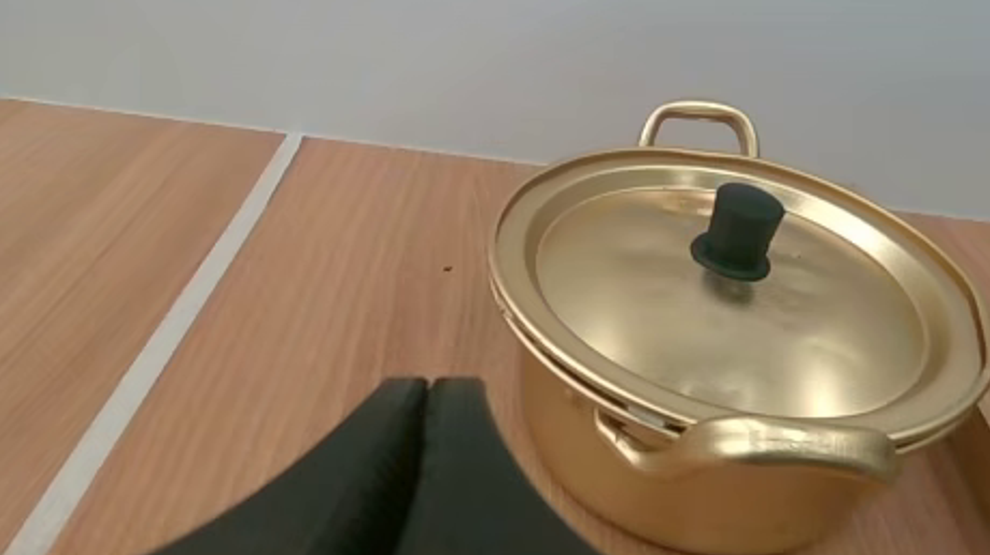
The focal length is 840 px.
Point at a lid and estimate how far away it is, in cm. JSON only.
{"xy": [706, 285], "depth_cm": 27.3}
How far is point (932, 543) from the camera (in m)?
0.285
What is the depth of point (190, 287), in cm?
36.5
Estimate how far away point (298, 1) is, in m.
0.455
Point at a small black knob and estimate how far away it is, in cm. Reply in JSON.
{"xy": [745, 220], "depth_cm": 27.1}
